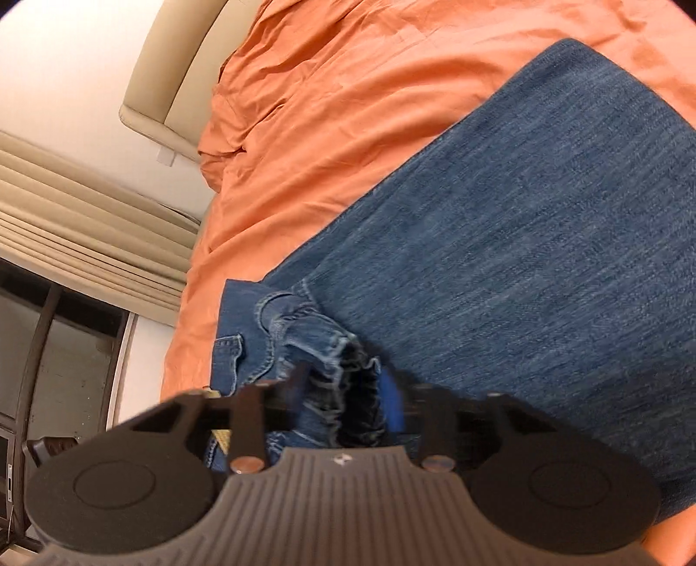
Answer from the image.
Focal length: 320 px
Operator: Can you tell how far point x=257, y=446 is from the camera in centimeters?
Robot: Roughly 6.3 cm
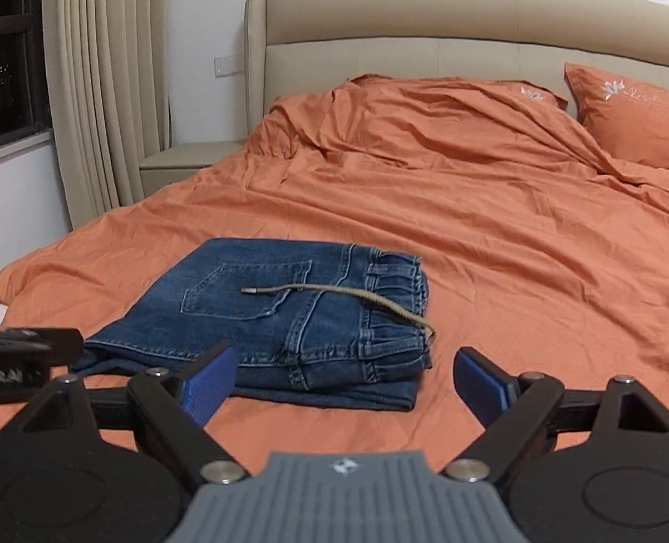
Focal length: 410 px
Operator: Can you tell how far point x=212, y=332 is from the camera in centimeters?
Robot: Roughly 38.1 cm
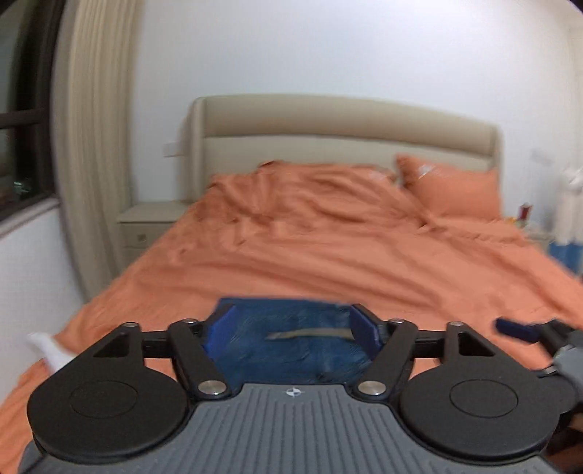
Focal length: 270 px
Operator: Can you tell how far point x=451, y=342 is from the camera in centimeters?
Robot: Roughly 7.7 cm
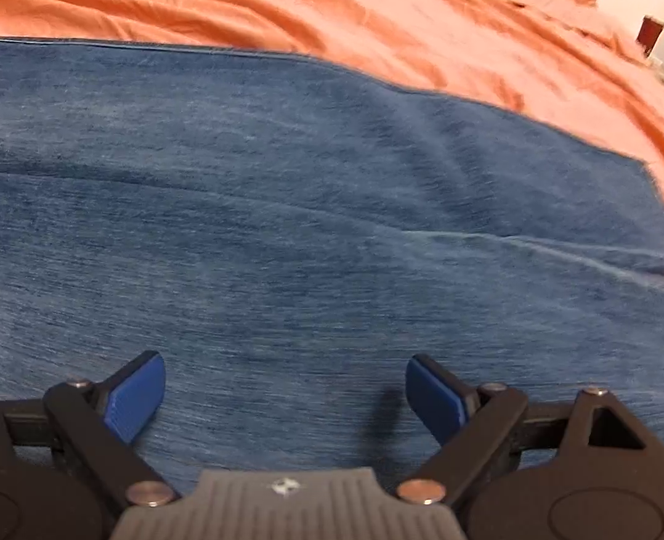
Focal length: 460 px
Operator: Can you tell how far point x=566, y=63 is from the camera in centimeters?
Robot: Roughly 51.6 cm
